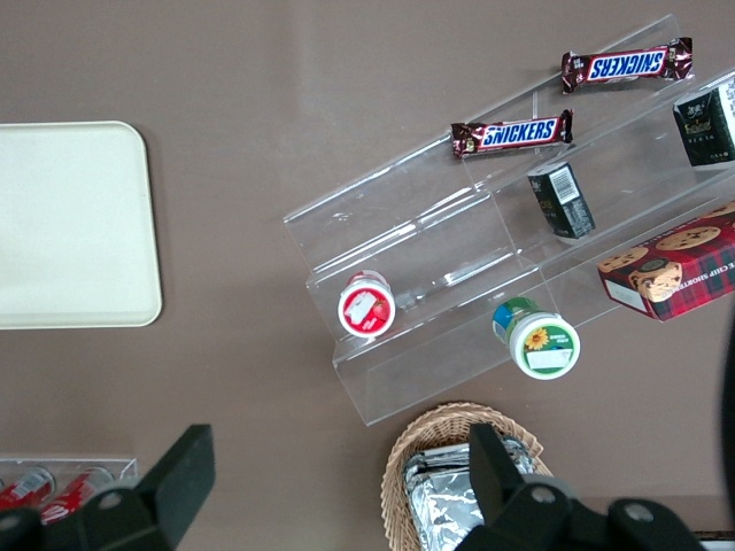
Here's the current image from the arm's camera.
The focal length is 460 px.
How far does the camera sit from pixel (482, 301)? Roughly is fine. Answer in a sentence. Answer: The camera is 56 cm from pixel (482, 301).
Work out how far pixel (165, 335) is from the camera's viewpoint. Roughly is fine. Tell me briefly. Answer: Estimated at 60 cm.
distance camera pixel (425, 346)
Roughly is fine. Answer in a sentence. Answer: I'd estimate 56 cm.
